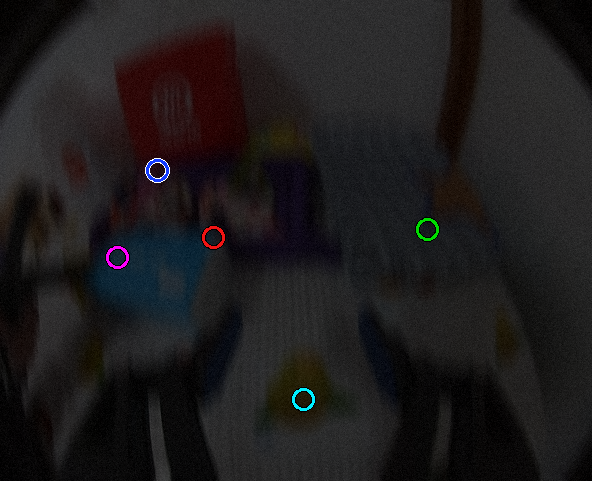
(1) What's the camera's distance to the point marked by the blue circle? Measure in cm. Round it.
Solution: 37
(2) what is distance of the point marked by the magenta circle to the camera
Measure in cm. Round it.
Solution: 18
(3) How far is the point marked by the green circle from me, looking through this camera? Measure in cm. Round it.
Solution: 26
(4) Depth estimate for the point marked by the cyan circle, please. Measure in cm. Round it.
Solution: 16
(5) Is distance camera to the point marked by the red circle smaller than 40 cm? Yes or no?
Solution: Yes
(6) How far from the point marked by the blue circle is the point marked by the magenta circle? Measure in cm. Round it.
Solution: 27
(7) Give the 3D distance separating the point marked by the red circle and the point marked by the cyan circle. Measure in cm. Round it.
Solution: 16
